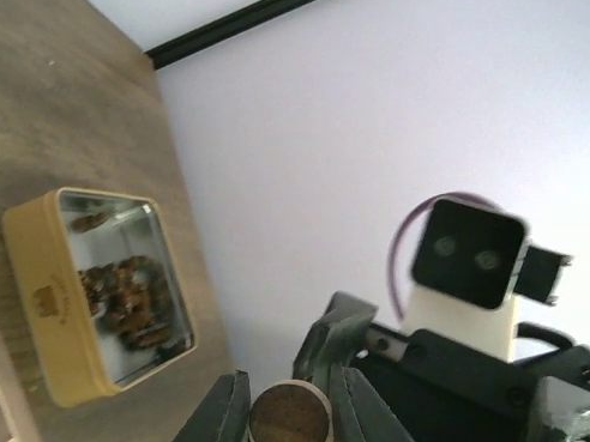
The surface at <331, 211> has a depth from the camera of 819 millimeters.
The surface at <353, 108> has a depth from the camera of 838 millimeters.
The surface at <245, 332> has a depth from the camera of 815 millimeters.
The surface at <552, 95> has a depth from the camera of 763 millimeters.
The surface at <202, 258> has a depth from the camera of 783 millimeters.
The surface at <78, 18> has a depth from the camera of 657 millimeters.
